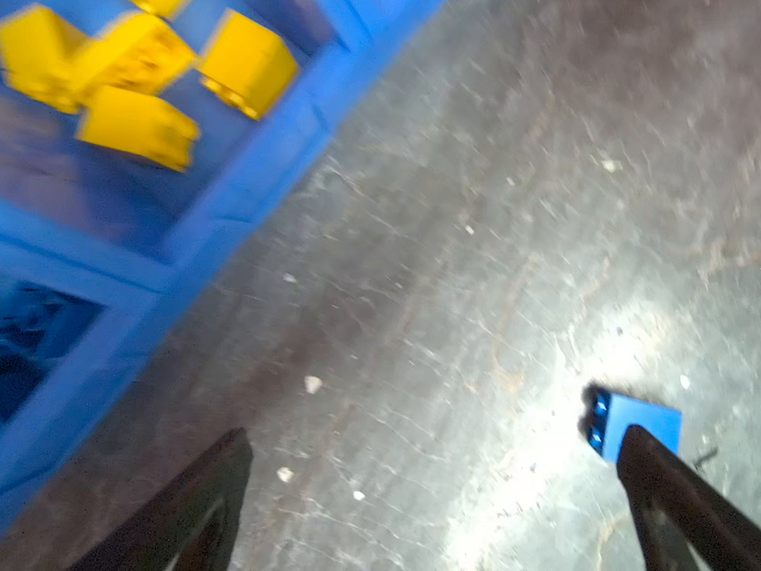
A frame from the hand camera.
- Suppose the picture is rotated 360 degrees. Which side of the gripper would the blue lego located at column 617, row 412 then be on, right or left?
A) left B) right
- B
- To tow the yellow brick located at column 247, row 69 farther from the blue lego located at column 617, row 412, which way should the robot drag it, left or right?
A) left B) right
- A
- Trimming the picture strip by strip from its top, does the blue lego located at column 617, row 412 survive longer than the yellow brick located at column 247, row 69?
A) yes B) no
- A
